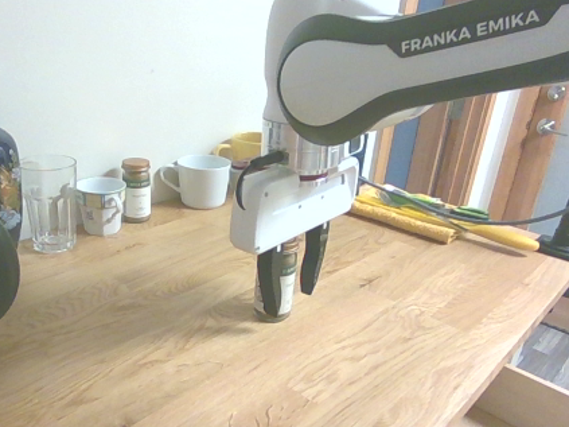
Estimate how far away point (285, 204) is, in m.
0.55
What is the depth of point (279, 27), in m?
0.50
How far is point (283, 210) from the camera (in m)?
0.55
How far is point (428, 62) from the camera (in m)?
0.35
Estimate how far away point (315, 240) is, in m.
0.64
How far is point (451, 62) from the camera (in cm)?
34.5
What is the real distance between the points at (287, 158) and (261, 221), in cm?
7.2
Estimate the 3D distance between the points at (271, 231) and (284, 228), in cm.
2.4
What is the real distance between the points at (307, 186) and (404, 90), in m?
0.22
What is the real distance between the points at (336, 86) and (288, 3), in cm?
15.4
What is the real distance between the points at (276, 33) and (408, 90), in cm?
18.8
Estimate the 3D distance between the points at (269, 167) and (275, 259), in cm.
10.5
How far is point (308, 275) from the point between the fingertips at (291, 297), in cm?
3.9
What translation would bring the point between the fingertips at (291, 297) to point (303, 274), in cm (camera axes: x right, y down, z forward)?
1.9, -2.7, 2.2
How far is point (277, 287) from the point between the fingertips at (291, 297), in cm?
5.6
